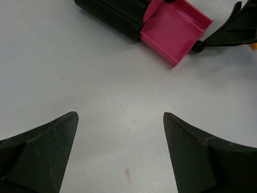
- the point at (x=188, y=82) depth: 39 centimeters
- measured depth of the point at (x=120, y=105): 35 centimeters
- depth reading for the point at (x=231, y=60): 42 centimeters
